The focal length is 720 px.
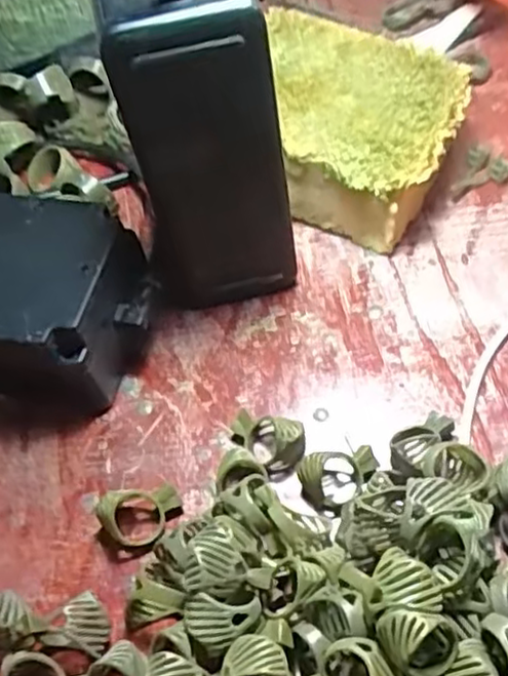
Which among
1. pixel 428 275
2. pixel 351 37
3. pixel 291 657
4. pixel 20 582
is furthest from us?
pixel 351 37

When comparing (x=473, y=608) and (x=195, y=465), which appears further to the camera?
(x=195, y=465)

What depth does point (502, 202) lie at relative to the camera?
367mm

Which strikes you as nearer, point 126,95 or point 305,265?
point 126,95

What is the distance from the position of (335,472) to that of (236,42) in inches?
6.18

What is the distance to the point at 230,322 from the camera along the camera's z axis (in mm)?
340

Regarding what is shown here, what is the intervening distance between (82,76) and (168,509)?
25.7cm

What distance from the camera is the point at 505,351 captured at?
310mm

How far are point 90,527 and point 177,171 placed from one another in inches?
5.61

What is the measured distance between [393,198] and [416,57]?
8.1cm

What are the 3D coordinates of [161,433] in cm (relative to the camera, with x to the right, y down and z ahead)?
(-3.9, 4.2, 30.8)

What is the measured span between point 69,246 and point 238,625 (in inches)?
6.54

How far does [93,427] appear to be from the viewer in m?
0.314

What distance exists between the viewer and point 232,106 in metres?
0.273

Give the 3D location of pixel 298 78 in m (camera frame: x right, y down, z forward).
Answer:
(0.023, -0.121, 0.367)

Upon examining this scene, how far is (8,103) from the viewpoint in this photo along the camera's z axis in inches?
16.71

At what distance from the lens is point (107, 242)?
1.031 ft

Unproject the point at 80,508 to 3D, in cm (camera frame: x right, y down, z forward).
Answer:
(-7.0, 7.0, 29.2)

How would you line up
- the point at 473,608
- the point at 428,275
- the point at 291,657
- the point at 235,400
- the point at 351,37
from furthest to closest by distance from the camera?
the point at 351,37 → the point at 428,275 → the point at 235,400 → the point at 291,657 → the point at 473,608

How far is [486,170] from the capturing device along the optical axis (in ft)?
1.240

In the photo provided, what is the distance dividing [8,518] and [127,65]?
175mm

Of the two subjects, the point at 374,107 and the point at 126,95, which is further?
the point at 374,107

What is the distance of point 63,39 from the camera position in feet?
1.442
